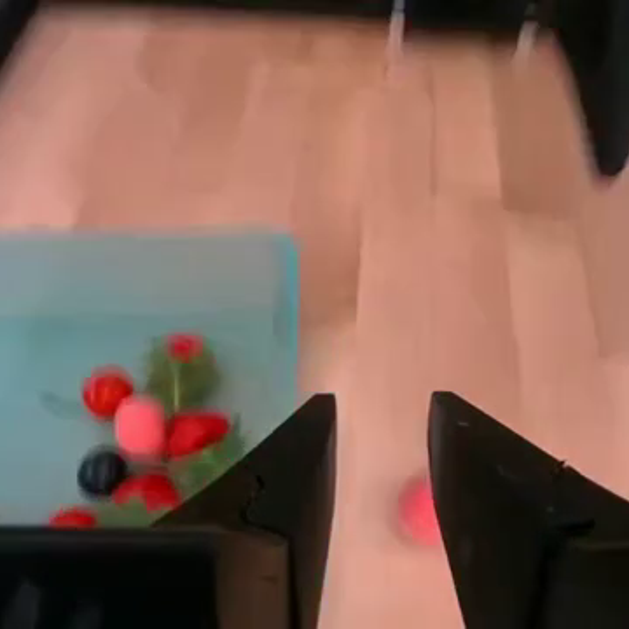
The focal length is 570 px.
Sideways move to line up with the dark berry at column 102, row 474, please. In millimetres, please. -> 120 to the left
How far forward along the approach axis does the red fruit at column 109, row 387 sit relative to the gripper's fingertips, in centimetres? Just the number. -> 16.4
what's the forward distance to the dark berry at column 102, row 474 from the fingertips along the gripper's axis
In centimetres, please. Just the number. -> 12.8
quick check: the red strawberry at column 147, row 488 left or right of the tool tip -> left
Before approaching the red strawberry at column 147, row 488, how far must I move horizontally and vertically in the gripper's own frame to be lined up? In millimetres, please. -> 95 to the left / 103 down
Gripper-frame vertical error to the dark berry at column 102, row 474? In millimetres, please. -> 104 down
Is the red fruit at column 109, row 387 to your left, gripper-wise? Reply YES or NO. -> YES
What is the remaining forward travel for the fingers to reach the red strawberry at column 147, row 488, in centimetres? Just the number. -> 11.7
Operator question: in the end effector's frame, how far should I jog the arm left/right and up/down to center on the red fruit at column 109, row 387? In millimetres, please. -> 126 to the left / 76 down
